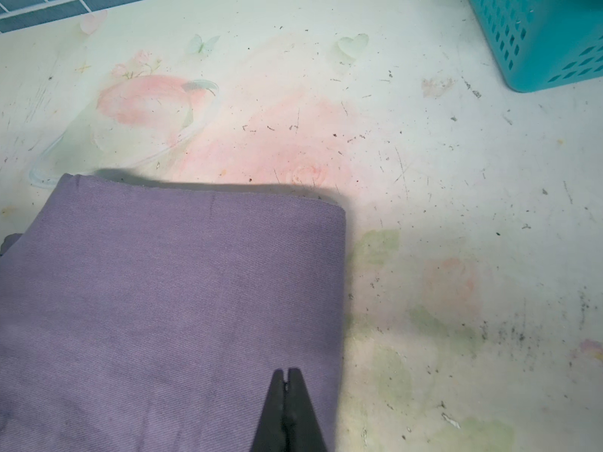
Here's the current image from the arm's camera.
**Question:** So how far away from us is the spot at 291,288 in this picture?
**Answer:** 191 millimetres

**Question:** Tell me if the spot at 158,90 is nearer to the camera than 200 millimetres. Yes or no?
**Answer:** no

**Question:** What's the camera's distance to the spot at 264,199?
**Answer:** 214 millimetres

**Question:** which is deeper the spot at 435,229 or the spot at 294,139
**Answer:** the spot at 294,139

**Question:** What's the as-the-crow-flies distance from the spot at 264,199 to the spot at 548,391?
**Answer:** 233 millimetres

